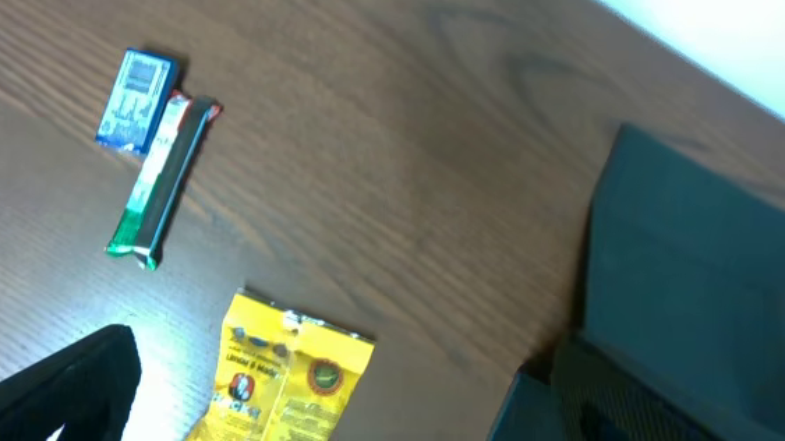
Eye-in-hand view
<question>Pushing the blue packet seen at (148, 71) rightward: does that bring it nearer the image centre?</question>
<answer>yes</answer>
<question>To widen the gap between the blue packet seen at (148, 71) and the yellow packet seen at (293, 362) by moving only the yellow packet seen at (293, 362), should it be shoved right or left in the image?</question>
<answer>right</answer>
